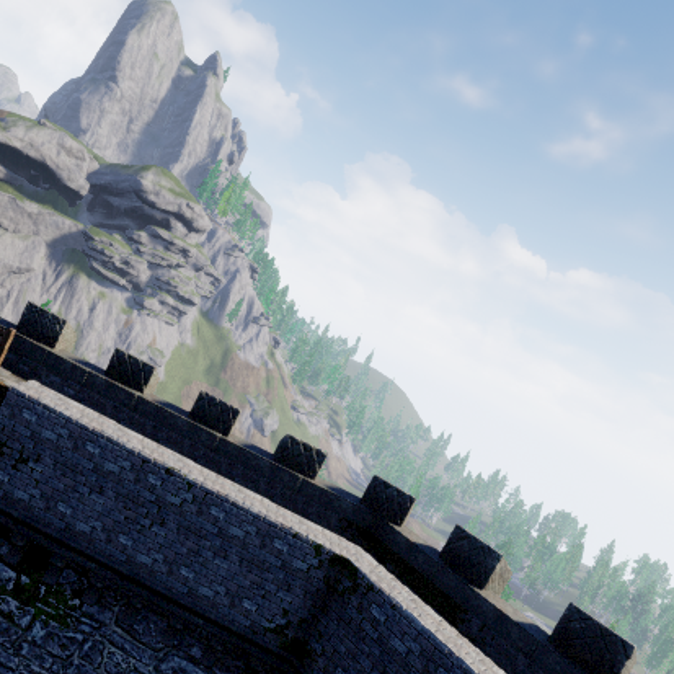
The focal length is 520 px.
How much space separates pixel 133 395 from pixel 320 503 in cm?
633

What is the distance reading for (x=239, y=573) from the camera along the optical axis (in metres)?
10.8

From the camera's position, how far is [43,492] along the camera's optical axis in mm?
10461

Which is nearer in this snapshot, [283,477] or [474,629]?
[474,629]

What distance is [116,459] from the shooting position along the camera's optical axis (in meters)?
10.6

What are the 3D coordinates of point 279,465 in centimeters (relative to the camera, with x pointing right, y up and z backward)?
(-171, -380, -1498)

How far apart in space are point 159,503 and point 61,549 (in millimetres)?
2520

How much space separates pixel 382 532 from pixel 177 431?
6.60 meters

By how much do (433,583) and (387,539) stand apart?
5.48 ft

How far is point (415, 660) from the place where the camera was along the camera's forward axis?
9.50m

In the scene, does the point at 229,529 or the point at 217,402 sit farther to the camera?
the point at 217,402

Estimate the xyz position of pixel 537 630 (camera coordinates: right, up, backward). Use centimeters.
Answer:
(460, -690, -1264)

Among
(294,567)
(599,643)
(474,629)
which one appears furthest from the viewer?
(474,629)

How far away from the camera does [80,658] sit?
11.0 m

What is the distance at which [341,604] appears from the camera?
419 inches

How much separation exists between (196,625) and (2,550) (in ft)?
15.9

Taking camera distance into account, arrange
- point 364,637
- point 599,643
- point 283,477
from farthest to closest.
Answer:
point 283,477 > point 599,643 > point 364,637

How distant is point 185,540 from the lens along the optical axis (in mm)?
10679

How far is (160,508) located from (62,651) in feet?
14.6

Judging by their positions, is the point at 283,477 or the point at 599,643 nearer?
the point at 599,643

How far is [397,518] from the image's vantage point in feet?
49.9

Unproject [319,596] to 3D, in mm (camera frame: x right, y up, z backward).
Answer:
(-413, -5550, -10889)

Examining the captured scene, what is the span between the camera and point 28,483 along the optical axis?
10431 mm
